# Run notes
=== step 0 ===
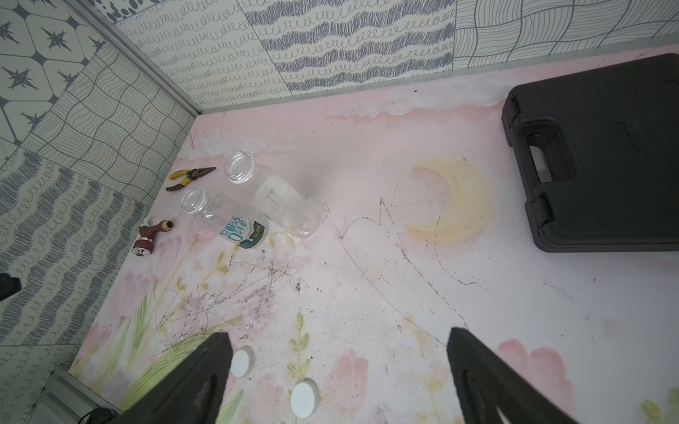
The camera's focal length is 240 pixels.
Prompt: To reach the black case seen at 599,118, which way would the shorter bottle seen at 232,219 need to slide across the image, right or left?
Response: Right

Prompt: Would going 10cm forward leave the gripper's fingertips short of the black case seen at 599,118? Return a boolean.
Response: True

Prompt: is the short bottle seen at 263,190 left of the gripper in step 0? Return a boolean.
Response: True

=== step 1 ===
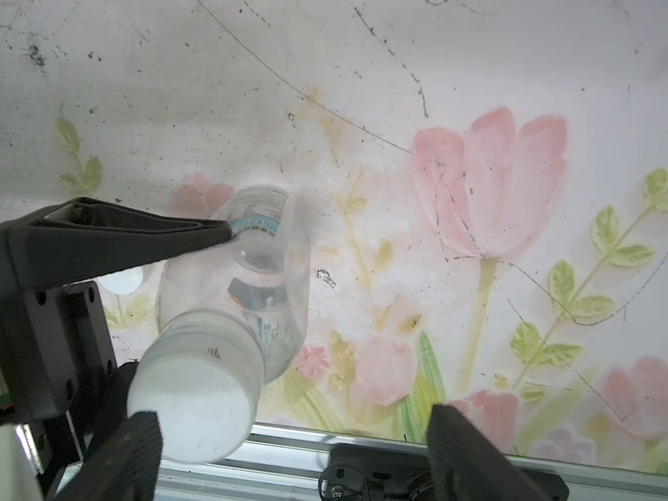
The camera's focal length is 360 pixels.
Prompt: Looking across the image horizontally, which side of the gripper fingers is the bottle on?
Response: Left

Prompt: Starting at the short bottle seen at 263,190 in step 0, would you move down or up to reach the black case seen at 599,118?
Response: Up

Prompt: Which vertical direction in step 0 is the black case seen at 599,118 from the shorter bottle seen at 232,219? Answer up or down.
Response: Up

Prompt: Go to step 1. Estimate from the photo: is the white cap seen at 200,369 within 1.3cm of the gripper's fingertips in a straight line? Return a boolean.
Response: False

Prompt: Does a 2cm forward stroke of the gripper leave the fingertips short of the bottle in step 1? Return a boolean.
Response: True

